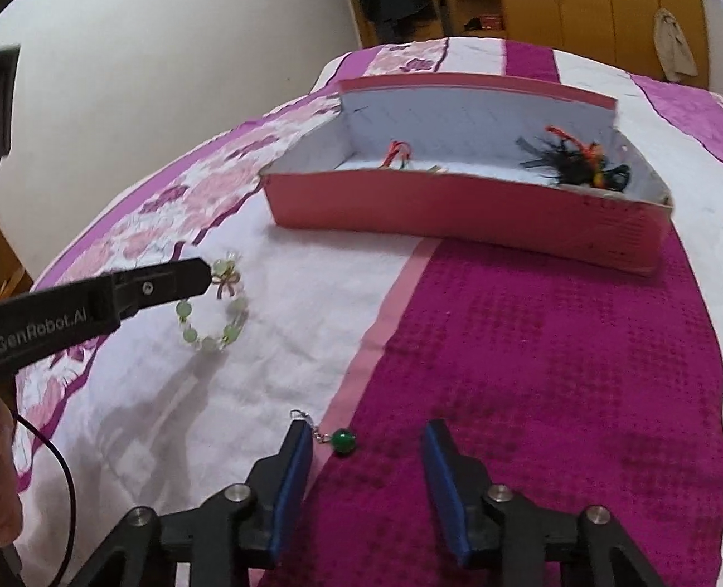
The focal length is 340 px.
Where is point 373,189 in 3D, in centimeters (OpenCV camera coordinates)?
(0.7, -6.3, 19.9)

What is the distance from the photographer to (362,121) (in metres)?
0.33

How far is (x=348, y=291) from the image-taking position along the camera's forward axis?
18.5cm

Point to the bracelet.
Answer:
(214, 312)

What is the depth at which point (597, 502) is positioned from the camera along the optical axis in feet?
0.27

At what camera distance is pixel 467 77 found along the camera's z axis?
25.7cm

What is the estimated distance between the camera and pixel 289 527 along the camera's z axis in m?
0.07

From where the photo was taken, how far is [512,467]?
0.329 feet

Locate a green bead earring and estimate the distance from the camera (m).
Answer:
(343, 440), 0.121 m

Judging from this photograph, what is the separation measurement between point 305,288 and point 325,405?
0.08 meters

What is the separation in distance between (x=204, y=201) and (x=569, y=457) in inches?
15.97

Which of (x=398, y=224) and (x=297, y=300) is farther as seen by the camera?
(x=398, y=224)

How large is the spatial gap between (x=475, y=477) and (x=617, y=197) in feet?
0.52

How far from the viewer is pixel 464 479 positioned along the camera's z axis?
7.7cm

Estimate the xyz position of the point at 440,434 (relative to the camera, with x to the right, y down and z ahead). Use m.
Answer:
(0.025, 0.044, 0.099)

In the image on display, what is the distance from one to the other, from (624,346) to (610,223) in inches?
2.82

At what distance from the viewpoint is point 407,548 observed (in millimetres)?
88

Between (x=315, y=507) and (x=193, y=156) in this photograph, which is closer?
(x=315, y=507)

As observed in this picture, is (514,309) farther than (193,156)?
No
